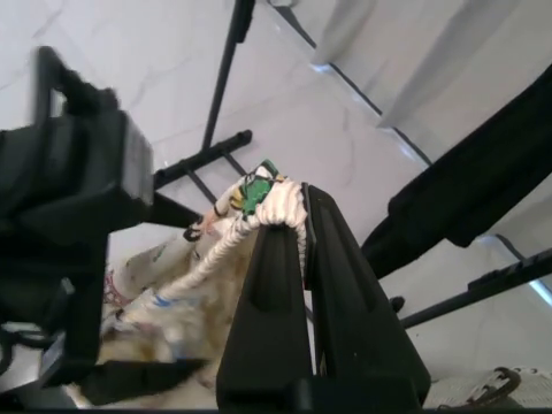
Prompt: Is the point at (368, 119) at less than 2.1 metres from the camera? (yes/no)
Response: Yes.

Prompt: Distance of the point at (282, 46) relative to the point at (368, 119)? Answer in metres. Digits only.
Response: 0.47

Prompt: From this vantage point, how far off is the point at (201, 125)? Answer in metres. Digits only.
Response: 1.25

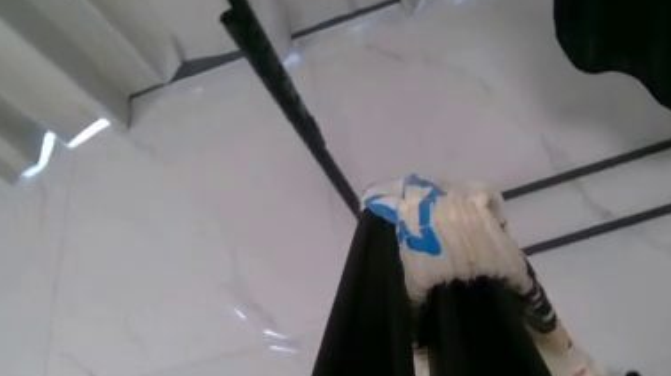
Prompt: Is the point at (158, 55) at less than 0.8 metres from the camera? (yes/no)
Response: No.

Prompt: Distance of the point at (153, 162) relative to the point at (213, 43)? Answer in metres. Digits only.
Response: 0.37

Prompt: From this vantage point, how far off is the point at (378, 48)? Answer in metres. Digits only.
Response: 1.59

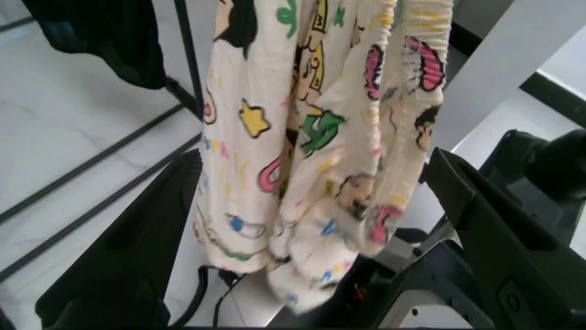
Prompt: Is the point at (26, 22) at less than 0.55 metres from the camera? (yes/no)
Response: No.

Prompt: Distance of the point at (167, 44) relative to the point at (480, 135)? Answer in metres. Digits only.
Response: 1.26

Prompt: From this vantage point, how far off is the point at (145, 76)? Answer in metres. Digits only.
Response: 0.66

